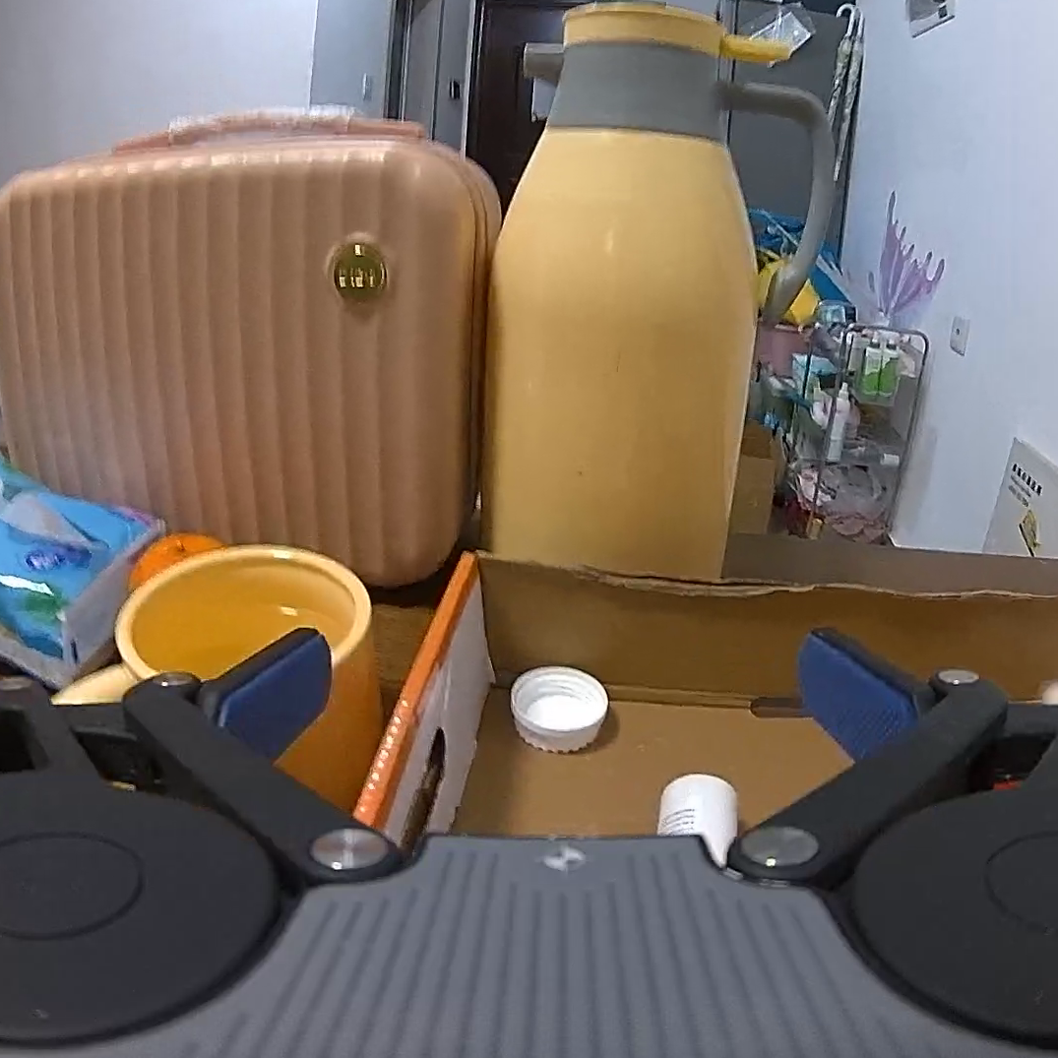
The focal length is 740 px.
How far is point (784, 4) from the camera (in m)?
2.420
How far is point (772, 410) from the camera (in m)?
2.467
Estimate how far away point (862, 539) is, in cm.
200.4
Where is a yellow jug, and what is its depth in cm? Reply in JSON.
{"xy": [620, 347], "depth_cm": 33.0}
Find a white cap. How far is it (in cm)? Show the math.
Location: (559, 707)
Opposite edges: (511, 710), (608, 710)
Size in the image = 608 - 511 = 97 px
Physical size ≈ 4.1 cm
Distance = focal length · physical size / size in the image = 740 · 4.1 / 97 = 31.3 cm
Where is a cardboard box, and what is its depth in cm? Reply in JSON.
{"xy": [767, 614], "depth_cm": 30.6}
